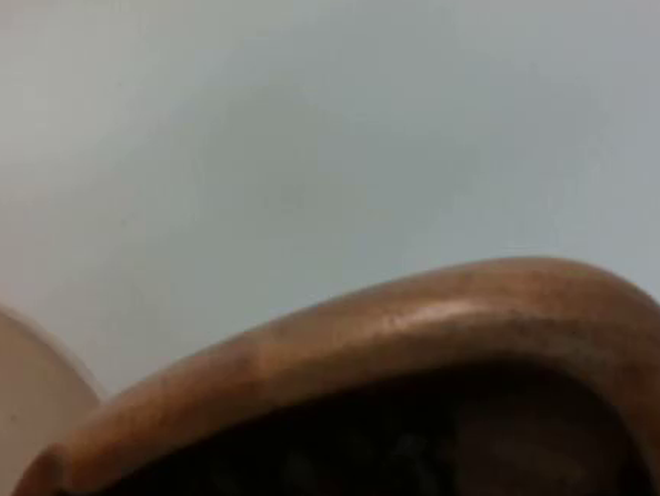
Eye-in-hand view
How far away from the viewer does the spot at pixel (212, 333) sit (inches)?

About 14.7 in.

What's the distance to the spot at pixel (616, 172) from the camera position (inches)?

About 17.7 in.

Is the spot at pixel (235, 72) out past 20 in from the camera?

No.

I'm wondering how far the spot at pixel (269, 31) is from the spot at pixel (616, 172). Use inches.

About 6.9 in.

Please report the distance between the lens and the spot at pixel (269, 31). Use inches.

About 16.0 in.

